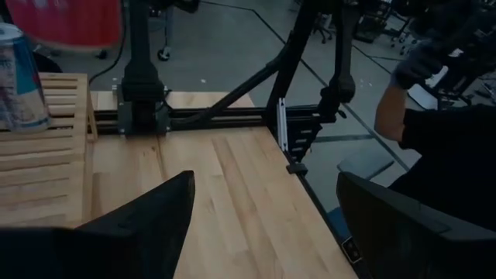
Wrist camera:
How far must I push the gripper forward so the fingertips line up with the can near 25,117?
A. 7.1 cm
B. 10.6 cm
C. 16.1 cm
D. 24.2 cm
D
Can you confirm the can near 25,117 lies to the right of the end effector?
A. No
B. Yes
A
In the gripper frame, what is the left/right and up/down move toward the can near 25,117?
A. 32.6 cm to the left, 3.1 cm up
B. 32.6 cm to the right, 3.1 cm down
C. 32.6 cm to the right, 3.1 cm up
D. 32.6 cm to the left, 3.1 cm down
D
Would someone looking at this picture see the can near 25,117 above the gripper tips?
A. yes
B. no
A
